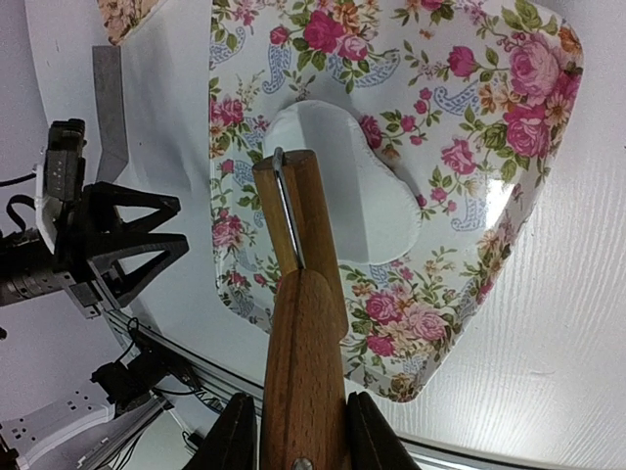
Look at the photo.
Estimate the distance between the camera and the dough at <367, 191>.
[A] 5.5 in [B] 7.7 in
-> [B]
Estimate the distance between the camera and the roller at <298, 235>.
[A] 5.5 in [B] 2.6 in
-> [A]
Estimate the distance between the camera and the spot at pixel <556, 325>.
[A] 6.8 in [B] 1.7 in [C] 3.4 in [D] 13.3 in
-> [A]
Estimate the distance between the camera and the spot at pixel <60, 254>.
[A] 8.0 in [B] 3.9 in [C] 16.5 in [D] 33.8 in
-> [A]
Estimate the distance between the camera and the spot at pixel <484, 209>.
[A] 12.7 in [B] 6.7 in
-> [B]
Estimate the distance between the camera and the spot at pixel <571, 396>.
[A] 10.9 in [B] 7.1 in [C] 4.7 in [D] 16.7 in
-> [B]
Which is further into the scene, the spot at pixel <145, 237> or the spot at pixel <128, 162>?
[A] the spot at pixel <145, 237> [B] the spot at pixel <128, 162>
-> [B]
